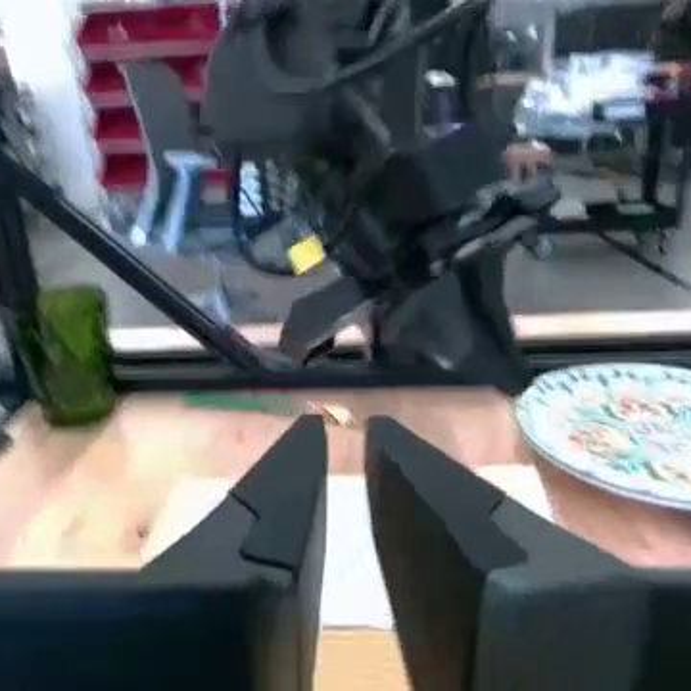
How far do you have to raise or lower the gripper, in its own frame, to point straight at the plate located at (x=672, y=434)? The TCP, moving up or down in the tool frame to center on the plate located at (x=672, y=434), needs to go 16.9 cm down.
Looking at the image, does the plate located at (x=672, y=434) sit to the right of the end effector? yes
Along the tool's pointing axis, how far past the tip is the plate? Measured along the approach axis, the fingertips are short of the plate by 31.5 cm.
